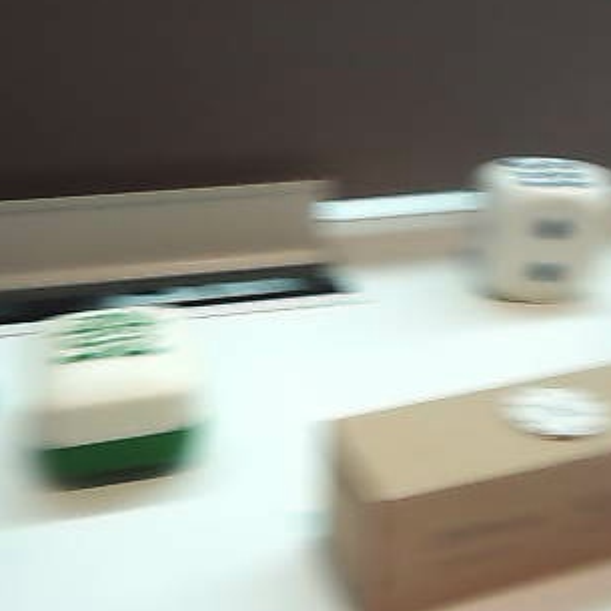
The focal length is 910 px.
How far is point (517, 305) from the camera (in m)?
0.643
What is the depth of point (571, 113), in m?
0.759
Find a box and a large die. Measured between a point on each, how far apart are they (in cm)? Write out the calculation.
Box: pixel (455, 503), depth ≈ 36.7 cm
Large die: pixel (549, 211), depth ≈ 61.3 cm
Offset across the image ≈ 19.3 cm
Depth offset = 61.3 − 36.7 = 24.6 cm
Straight-line distance = √(offset across the image² + depth offset²) = √(19.3² + 24.6²) = 31.3 cm
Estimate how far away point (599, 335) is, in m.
0.604
